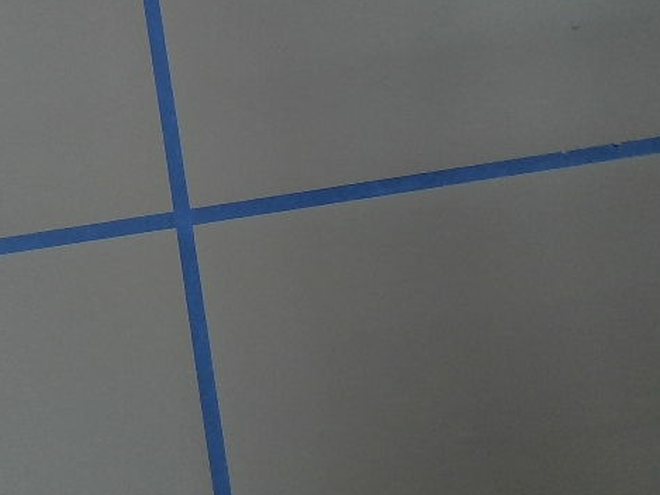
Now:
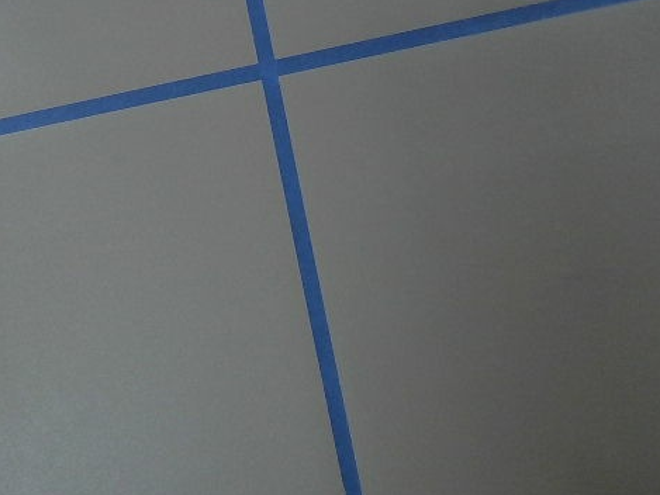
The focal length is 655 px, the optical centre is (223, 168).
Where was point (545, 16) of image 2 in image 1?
[445, 182]
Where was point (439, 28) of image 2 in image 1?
[347, 188]
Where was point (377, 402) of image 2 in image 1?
out of view
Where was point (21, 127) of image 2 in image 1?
out of view
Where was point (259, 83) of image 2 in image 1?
[173, 231]
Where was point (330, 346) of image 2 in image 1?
out of view
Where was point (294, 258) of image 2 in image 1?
[199, 411]
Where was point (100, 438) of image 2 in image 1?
out of view
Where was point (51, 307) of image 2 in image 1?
out of view
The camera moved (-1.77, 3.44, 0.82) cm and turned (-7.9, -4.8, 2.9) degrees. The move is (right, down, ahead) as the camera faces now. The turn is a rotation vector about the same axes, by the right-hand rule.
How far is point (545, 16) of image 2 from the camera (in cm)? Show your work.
Same point in image 1: (445, 182)
Lens distortion: small
Corrected for the turn = (445, 182) rotated by (7.9, 4.8, -2.9) degrees = (508, 77)
Disparity in y = 77 - 16 = 61 px
Pixels from centre = 77 - 168 = -91 px
Depth = (focal length * move down - pixels from centre * move ahead) / disparity = (655 * 3.44 - (-91) * 0.82) / 61 = (2253.2 - (-74.62)) / 61 = 2327.82 / 61 = 38.2 cm
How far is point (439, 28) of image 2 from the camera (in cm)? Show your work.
Same point in image 1: (347, 188)
Lens distortion: small
Corrected for the turn = (347, 188) rotated by (7.9, 4.8, -2.9) degrees = (404, 89)
Disparity in y = 89 - 28 = 61 px
Pixels from centre = 89 - 168 = -79 px
Depth = (focal length * move down - pixels from centre * move ahead) / disparity = (655 * 3.44 - (-79) * 0.82) / 61 = (2253.2 - (-64.78)) / 61 = 2317.98 / 61 = 38.0 cm
